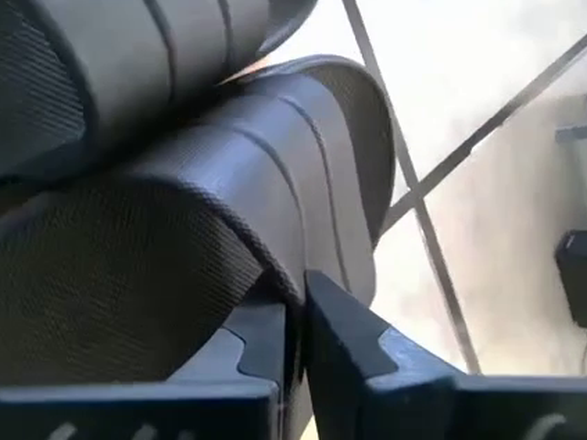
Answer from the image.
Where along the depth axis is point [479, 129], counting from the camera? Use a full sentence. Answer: The image puts point [479, 129] at a depth of 2.48 metres.
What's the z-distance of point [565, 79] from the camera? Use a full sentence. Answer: The image puts point [565, 79] at a depth of 3.15 metres.
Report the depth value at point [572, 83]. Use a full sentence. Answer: The z-distance from the camera to point [572, 83] is 3.22 metres.
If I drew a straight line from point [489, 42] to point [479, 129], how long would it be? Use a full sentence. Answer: The vector from point [489, 42] to point [479, 129] has a length of 0.50 metres.
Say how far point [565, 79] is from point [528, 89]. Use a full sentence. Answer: The distance separating point [565, 79] and point [528, 89] is roughly 0.55 metres.
